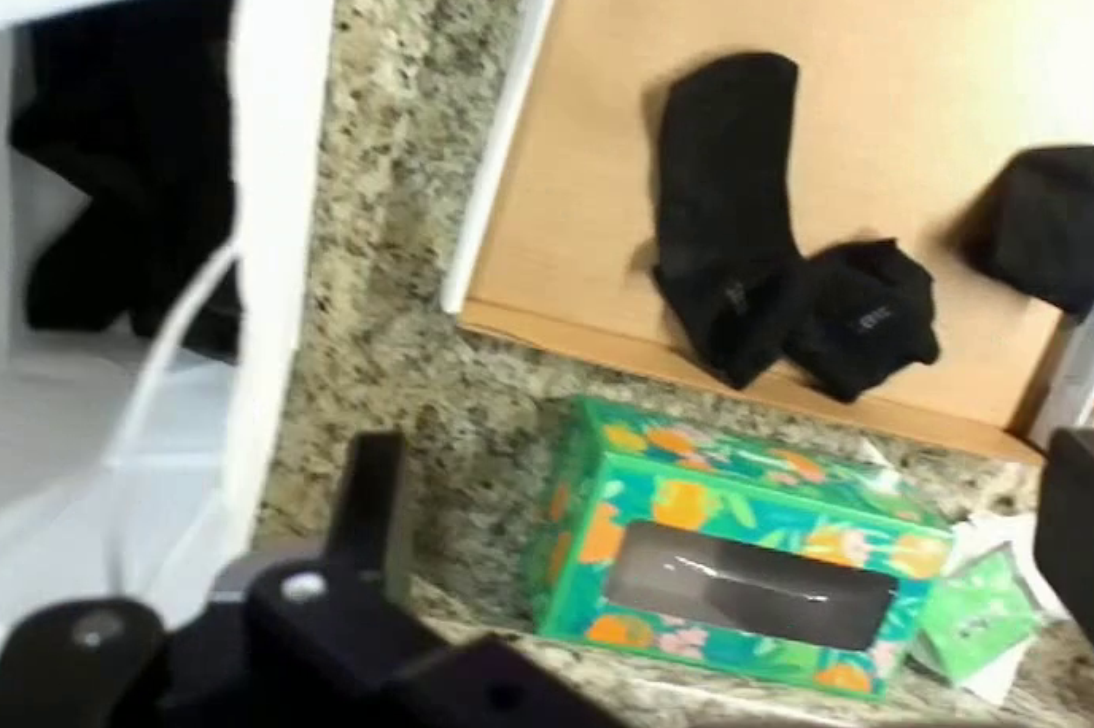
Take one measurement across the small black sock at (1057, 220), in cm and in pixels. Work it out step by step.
Actual span ~ 9.6 cm
Opposite edges: (1026, 293), (1089, 147)
Span in the image = sqrt((1089 - 1026)**2 + (293 - 147)**2) = 159 px
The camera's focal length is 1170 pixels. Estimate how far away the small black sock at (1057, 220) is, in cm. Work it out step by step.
Depth = focal length * actual span / span in the image = 1170 * 9.6 / 159 = 70.6 cm
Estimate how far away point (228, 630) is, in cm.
11.5
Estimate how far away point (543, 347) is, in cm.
67.7
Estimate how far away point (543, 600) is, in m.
0.68
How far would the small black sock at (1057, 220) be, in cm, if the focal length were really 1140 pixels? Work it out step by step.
Depth = focal length * actual span / span in the image = 1140 * 9.6 / 159 = 68.8 cm
